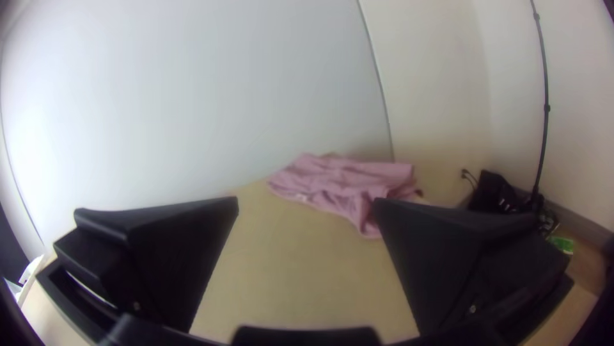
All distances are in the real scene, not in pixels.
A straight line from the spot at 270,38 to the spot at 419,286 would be 0.682 m long.
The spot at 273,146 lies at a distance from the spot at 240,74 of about 0.242 m.
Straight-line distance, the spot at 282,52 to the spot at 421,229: 0.657 m.
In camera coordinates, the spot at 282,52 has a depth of 0.628 m.
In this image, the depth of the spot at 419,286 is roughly 0.063 m.
